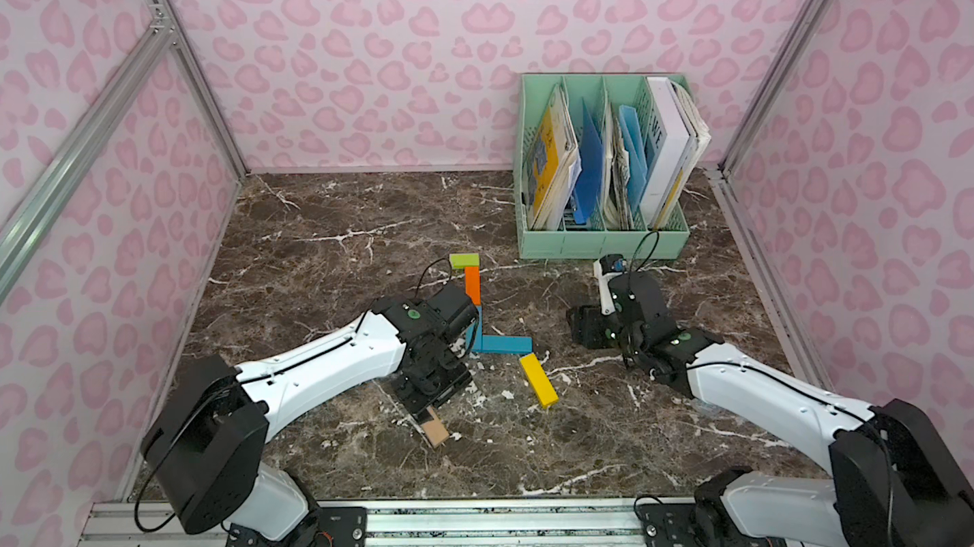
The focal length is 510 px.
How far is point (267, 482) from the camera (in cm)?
54.6
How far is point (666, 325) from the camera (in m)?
0.69
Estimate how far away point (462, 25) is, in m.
1.00
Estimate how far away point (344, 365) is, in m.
0.52
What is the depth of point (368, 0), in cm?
95.6
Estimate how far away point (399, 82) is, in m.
1.09
